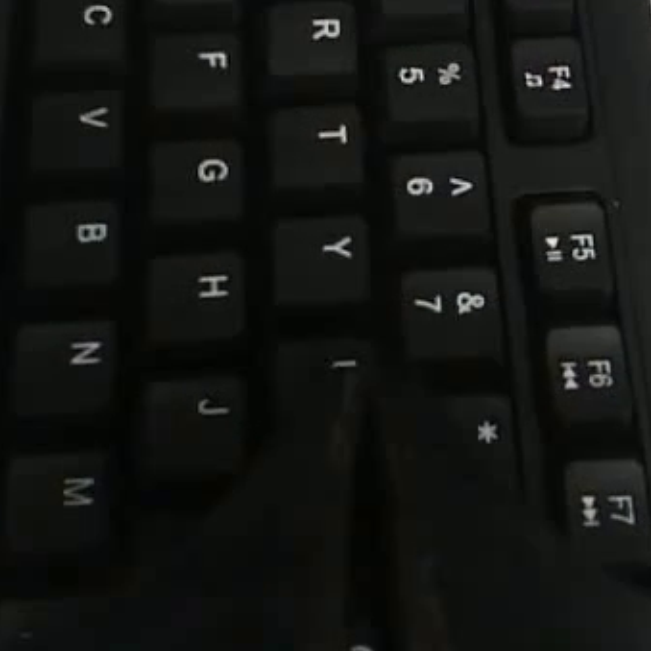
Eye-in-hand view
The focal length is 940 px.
From the fingertips, how would one move along the gripper's axes to arrive at the key near (62, 379)?
4 centimetres to the left, 0 centimetres up and 2 centimetres forward.

Break down the path from the hand to the keyboard near (208, 100) into its three gripper-frame parts.
Approximately 2 centimetres to the left, 4 centimetres up and 5 centimetres forward.

